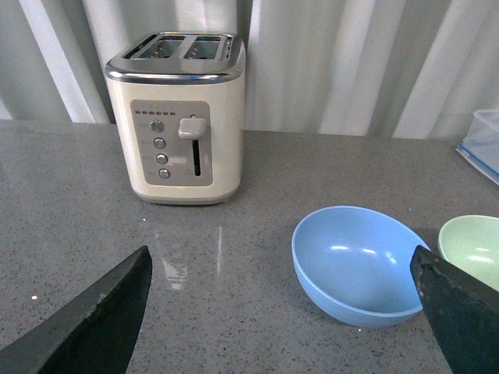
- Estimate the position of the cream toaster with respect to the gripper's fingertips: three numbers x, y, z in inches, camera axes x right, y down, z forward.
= (-3.3, -5.2, 8.7)
